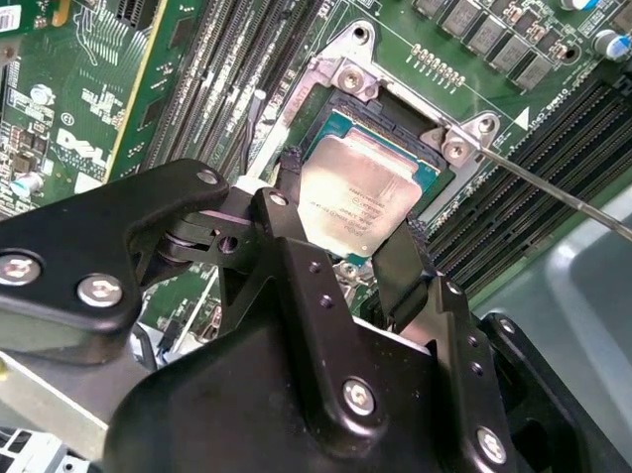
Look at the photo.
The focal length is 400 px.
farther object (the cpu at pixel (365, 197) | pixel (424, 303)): the cpu at pixel (365, 197)
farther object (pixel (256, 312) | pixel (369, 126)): pixel (369, 126)
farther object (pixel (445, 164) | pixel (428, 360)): pixel (445, 164)
